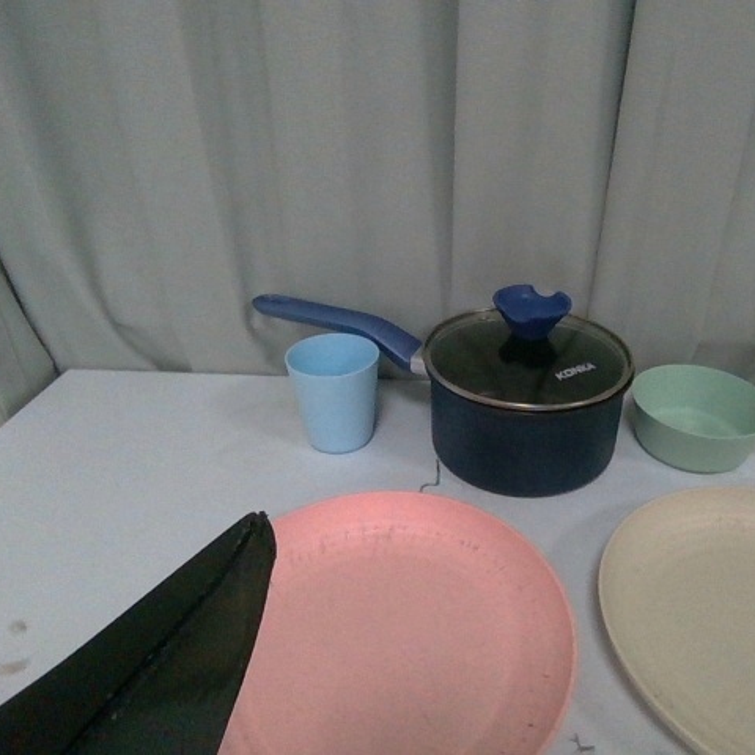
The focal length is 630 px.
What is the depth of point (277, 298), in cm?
57.9
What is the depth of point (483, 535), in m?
0.44
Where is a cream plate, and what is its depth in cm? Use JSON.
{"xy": [699, 617], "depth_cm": 39.6}
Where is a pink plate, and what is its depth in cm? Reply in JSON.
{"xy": [419, 625], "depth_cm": 39.1}
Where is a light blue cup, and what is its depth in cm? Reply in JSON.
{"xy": [318, 360], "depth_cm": 55.1}
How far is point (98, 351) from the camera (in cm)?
63.8
